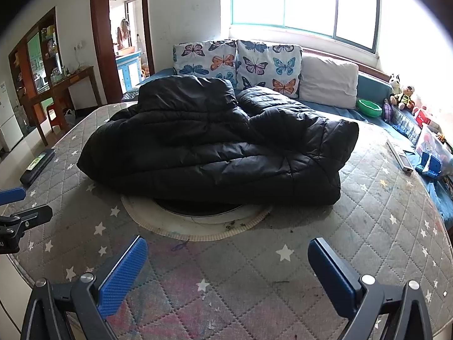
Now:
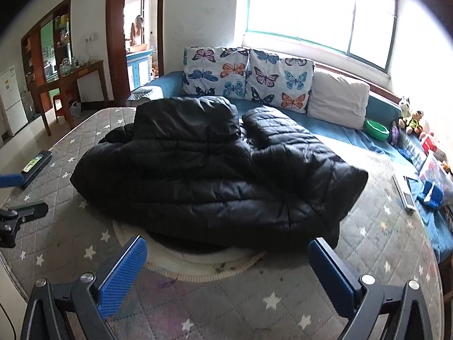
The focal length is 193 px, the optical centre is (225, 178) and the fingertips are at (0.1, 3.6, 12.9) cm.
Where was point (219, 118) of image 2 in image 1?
[216, 91]
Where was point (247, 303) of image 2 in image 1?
[260, 256]
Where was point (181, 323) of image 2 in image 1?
[196, 284]
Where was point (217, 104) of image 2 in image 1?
[213, 80]
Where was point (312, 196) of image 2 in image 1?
[309, 148]
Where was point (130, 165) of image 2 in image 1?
[137, 136]
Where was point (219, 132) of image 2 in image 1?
[217, 103]
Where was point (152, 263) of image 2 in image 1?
[163, 229]
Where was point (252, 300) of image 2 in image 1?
[266, 253]
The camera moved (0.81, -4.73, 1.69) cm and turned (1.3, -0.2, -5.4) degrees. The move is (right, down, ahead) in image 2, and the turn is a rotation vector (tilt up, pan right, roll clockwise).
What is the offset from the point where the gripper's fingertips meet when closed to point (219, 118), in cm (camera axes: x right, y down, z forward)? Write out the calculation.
Match in image 1: (216, 91)
Lens distortion: too large to triangulate
Estimated depth ~ 27.2 cm
Right of the camera ~ -1.0 cm
Down from the camera ~ -8.7 cm
Offset = (right, down, depth) - fingertips = (-1.0, -8.7, 27.2) - (0.1, 3.6, 12.9) = (-1.1, -12.3, 14.3) cm
Would the fingertips close on that exact spot? no
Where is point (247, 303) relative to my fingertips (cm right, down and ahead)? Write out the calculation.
Match in image 1: (260, 256)
Lens distortion: too large to triangulate
Estimated depth ~ 19.4 cm
Right of the camera ~ 2.5 cm
Down from the camera ~ 14.8 cm
Offset = (right, down, depth) - fingertips = (2.5, 14.8, 19.4) - (0.1, 3.6, 12.9) = (2.4, 11.2, 6.5) cm
Would the fingertips close on that exact spot? no
